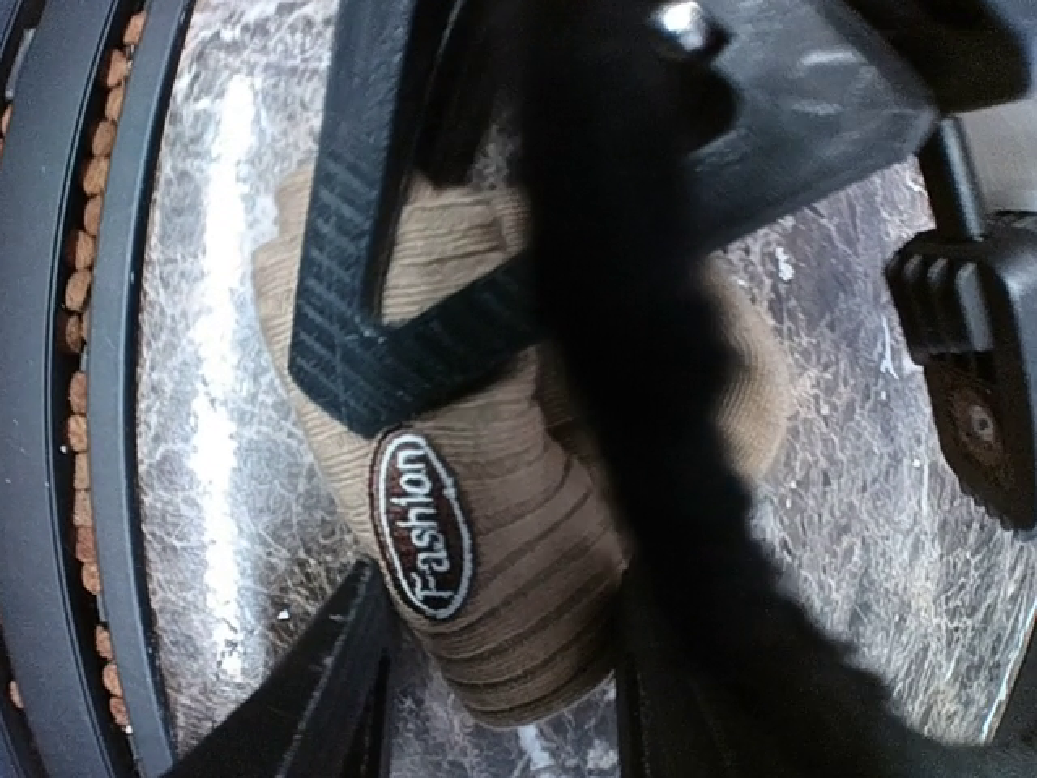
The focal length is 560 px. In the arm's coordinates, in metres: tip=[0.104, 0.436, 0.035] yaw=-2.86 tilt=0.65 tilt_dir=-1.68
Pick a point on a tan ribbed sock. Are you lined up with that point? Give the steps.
Tan ribbed sock: pixel (477, 506)
Where the gripper would land if lowered vertically: (509, 588)
Offset right in the image ≈ -0.006 m
Offset up in the image ≈ 0.015 m
Image right, in the arm's axes = (cos(yaw), sin(yaw)) = (cos(-2.86), sin(-2.86)) = (-0.961, -0.278)
Image up, in the arm's axes = (-sin(yaw), cos(yaw)) = (0.278, -0.961)
Move = offset right × image right + offset up × image up = -0.006 × (-0.961, -0.278) + 0.015 × (0.278, -0.961) = (0.010, -0.013) m
New position = tip + move = (0.104, 0.436) + (0.010, -0.013) = (0.114, 0.423) m
Distance to move = √(0.010² + (-0.013)²) = 0.016 m
Lined up (within 0.02 m)? 0.016 < 0.02, so yes
